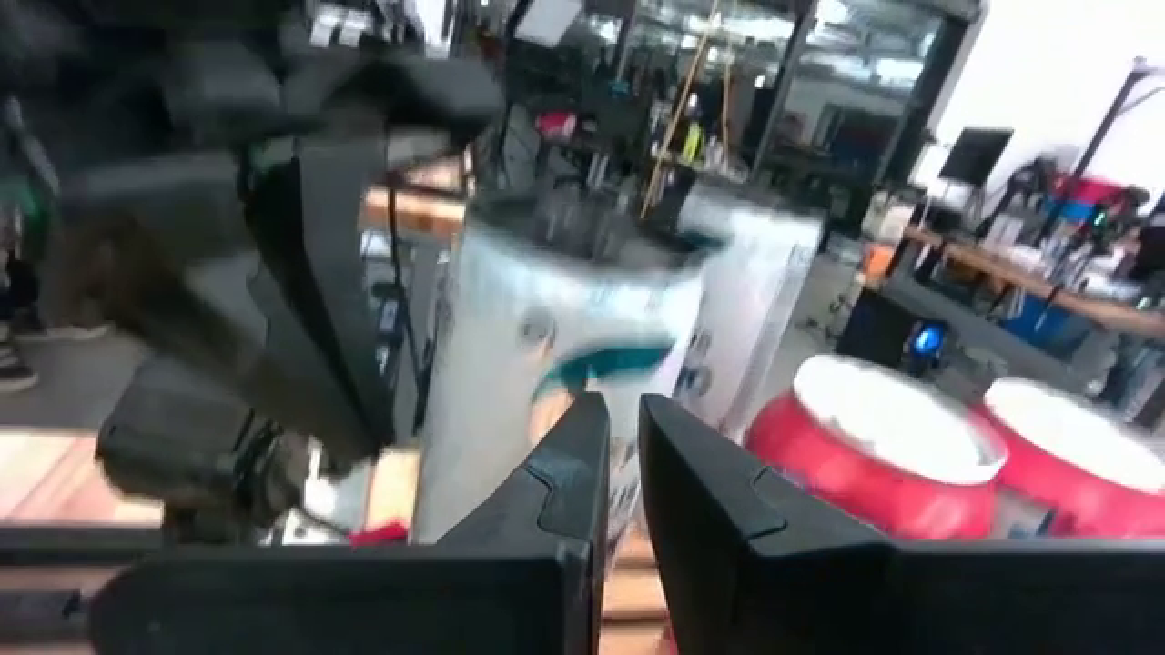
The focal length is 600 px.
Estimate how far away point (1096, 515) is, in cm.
16.1
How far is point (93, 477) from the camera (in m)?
0.432
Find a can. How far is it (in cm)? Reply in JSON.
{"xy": [572, 288], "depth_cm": 10.6}
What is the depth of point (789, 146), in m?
4.637
